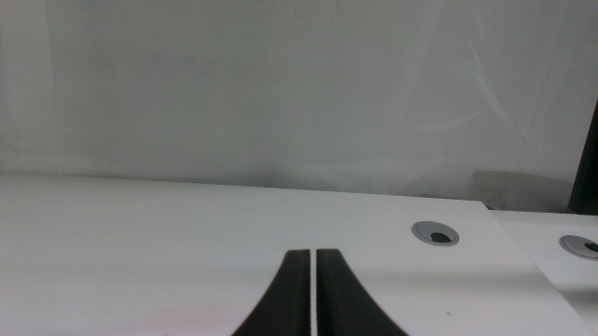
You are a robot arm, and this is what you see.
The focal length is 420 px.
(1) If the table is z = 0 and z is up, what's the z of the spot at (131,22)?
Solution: 20.8 cm
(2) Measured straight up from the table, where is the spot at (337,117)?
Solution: 10.5 cm
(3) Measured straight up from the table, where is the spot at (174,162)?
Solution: 2.7 cm
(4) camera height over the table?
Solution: 25.8 cm
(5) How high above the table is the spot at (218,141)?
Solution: 6.1 cm
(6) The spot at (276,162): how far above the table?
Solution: 3.3 cm
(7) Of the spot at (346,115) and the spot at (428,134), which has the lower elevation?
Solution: the spot at (428,134)
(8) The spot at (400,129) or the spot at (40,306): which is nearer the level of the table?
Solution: the spot at (40,306)
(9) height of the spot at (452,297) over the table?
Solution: 0.0 cm
